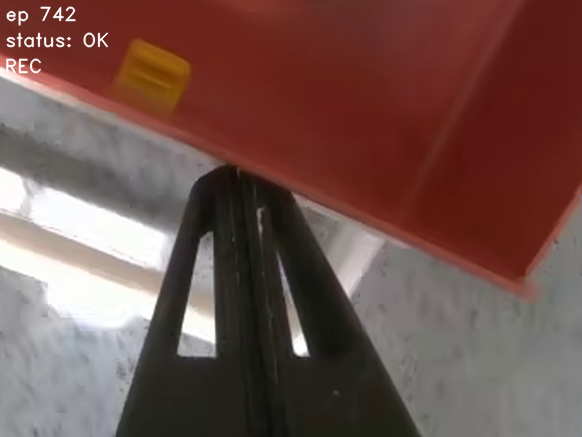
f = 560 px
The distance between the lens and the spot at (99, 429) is 20 centimeters.
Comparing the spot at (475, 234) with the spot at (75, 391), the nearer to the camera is the spot at (475, 234).
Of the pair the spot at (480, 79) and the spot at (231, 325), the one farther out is the spot at (480, 79).
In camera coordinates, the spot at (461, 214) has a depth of 17 centimeters.
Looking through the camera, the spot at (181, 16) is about 16 centimeters away.
